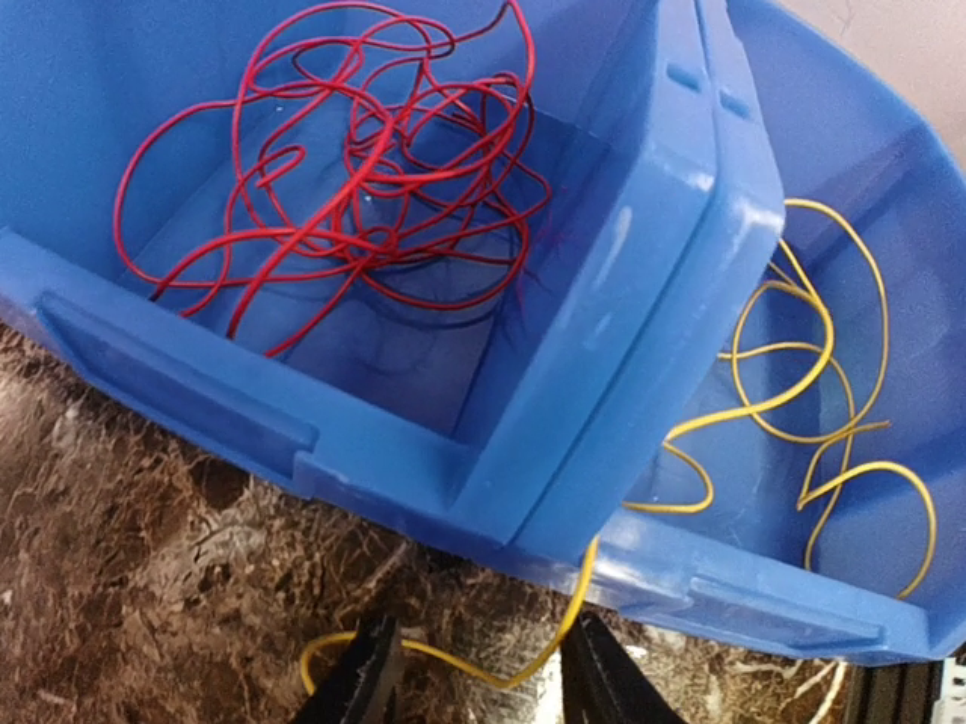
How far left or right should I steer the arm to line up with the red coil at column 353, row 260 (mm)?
left: 43
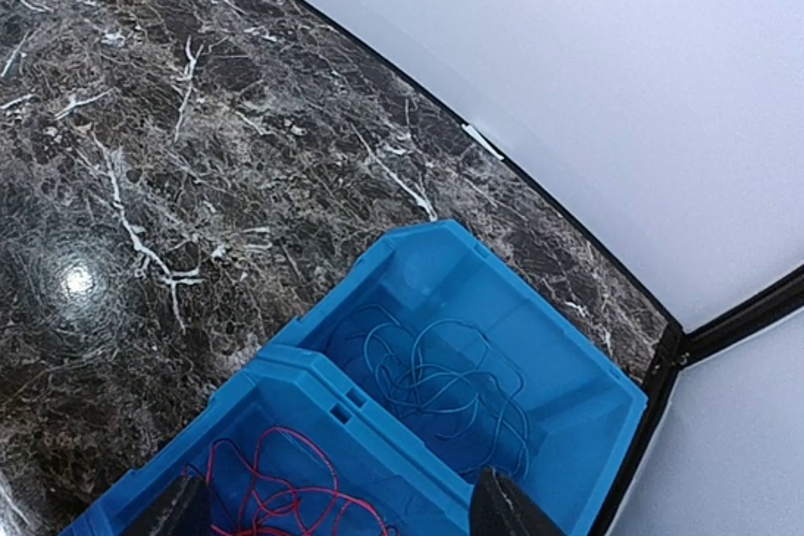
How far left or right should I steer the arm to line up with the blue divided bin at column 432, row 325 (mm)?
right: 76
